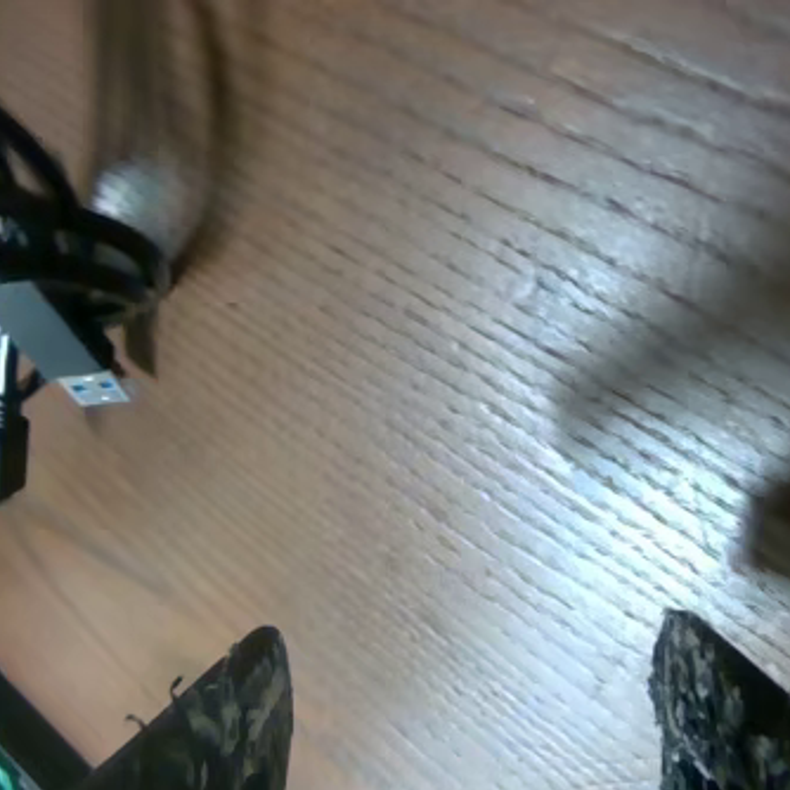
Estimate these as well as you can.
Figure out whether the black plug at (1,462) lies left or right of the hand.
The answer is left.
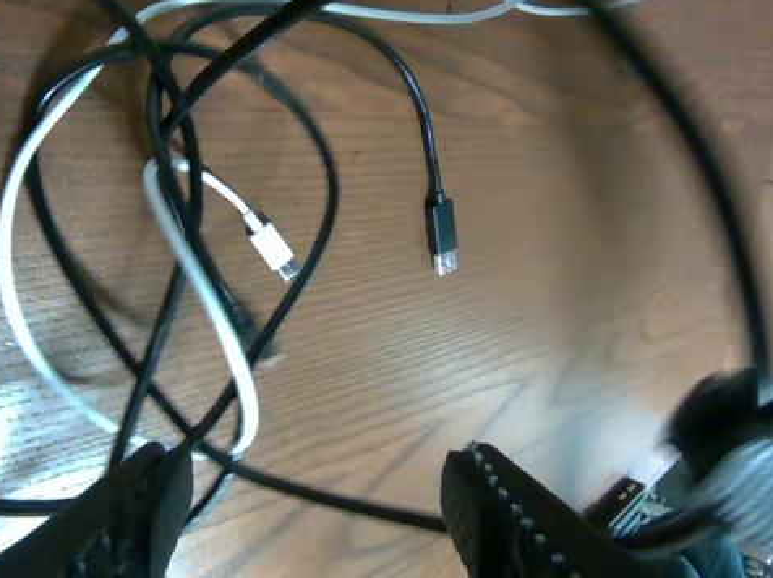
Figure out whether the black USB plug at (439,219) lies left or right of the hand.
The answer is right.
